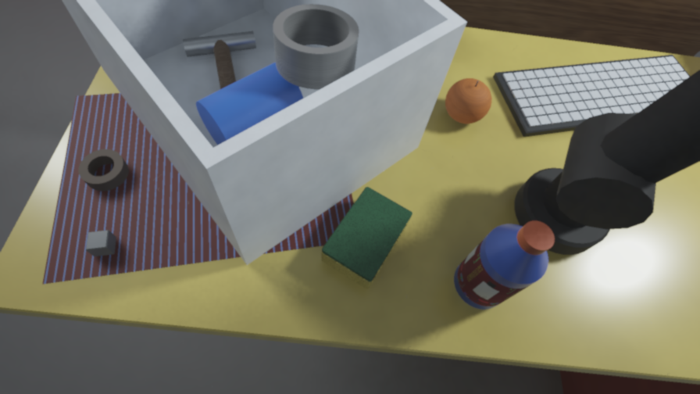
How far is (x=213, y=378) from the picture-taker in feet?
3.632

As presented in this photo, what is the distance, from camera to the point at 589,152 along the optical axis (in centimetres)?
44.7

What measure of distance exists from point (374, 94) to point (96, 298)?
390 millimetres

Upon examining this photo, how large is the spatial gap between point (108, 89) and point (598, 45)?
85.5 centimetres

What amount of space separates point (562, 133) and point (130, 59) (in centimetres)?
60.9

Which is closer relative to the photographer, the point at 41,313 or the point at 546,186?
the point at 41,313

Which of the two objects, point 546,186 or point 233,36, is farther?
point 233,36

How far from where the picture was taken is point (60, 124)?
4.790 feet

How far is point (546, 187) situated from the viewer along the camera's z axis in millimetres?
550

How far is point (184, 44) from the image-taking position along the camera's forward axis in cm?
63.2

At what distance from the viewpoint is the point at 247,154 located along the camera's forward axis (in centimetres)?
32.8

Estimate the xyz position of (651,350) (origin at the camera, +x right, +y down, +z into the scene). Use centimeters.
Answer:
(36.6, 18.6, 49.0)

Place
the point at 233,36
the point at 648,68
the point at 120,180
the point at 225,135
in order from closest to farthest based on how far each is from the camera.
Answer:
the point at 225,135 < the point at 120,180 < the point at 233,36 < the point at 648,68

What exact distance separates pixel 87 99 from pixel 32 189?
0.990 metres

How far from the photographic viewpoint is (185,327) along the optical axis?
18.08 inches

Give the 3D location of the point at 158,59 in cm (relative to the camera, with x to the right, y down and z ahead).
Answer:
(-30.7, -21.9, 64.5)

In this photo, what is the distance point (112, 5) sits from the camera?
55.3 cm

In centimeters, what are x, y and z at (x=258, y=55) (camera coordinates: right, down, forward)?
(-15.2, -23.5, 66.9)

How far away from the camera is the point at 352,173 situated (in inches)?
20.08

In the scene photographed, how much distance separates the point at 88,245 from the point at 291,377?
0.804m

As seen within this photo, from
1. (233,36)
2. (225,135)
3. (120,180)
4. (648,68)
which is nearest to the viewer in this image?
(225,135)

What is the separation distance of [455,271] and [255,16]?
54.9 cm
